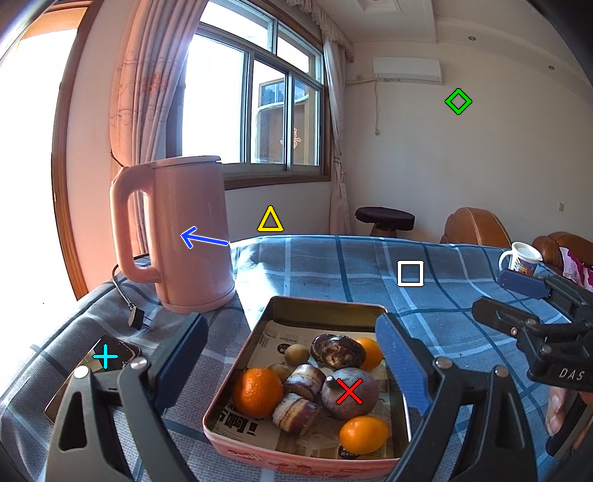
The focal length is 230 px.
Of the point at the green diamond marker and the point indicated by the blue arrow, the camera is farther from the point at the green diamond marker.
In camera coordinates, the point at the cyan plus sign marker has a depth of 18.1 cm.
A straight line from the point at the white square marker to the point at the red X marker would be 34.3 cm long.
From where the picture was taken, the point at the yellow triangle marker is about 168.3 cm away.
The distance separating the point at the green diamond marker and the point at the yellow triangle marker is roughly 241.9 cm.
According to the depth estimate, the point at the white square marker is 43.1 cm from the camera.
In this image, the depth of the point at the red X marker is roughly 15.2 cm.
